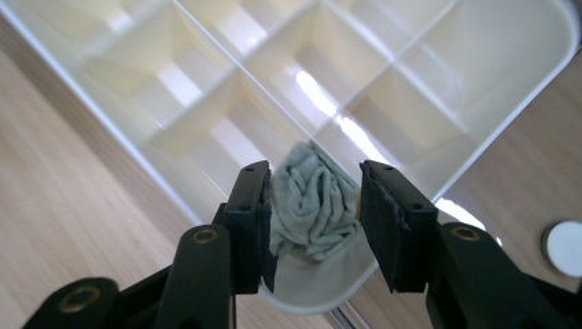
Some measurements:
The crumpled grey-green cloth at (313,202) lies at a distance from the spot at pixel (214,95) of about 8.3 cm.
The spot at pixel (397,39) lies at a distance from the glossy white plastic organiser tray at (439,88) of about 4.7 cm.
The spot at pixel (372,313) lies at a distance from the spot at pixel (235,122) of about 15.4 cm.
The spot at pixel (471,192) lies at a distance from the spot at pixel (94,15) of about 28.7 cm.
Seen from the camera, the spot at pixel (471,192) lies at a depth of 20.5 cm.
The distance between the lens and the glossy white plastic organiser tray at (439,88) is 21.2 cm.
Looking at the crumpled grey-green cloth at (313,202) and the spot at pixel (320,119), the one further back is the spot at pixel (320,119).
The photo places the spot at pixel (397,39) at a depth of 21.8 cm.
